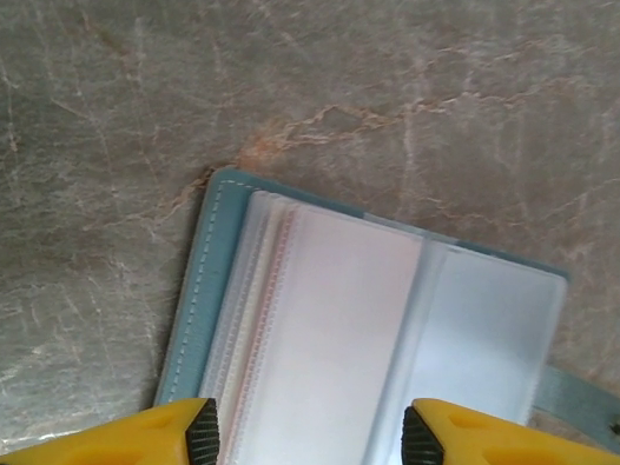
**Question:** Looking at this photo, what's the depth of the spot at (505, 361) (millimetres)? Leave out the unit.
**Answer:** 183

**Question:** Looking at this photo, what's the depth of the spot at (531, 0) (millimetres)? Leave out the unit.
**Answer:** 199

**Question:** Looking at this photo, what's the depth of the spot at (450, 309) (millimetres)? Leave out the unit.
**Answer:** 171

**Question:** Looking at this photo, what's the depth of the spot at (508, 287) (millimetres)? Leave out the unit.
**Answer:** 178

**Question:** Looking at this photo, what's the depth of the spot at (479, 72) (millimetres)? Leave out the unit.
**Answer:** 188

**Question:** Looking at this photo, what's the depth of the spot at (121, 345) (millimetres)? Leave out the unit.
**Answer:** 127

